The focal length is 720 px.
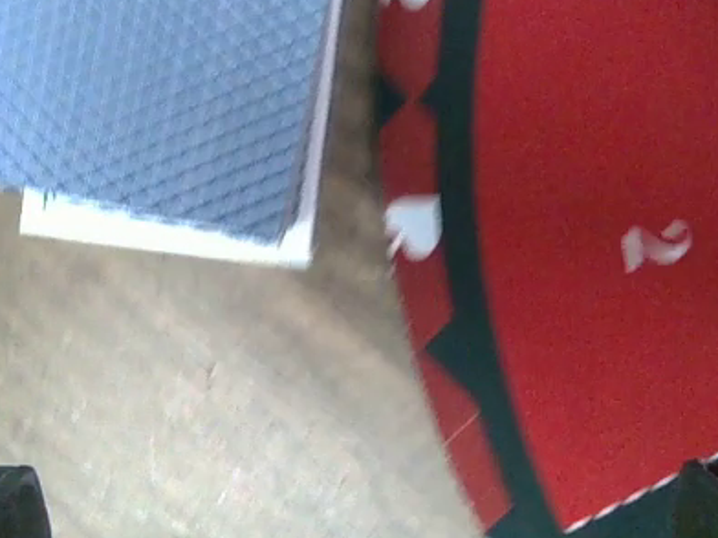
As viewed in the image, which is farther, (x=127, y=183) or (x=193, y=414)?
(x=193, y=414)

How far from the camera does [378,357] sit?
17.4 cm

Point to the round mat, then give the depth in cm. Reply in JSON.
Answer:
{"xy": [625, 178], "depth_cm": 16.7}

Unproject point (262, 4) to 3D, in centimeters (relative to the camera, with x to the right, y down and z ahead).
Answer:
(-1.8, -4.9, 13.0)

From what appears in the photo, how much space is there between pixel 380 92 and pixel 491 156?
30 millimetres

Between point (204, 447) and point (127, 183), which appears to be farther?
point (204, 447)

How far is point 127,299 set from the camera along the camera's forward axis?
0.175 m

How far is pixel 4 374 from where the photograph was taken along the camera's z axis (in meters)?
0.178

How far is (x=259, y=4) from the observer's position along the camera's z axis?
130 mm

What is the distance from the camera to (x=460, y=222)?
0.554 ft

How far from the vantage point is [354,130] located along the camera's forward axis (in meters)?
0.169

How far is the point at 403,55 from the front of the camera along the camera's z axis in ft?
0.545

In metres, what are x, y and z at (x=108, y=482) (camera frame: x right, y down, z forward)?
(-0.063, 0.054, 0.179)

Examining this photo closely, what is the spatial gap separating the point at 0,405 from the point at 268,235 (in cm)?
9.5

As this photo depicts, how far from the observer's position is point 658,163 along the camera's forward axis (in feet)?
0.547

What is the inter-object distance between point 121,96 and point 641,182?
0.117m

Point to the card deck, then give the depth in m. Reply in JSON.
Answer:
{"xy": [103, 59], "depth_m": 0.132}

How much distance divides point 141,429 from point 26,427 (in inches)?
1.17
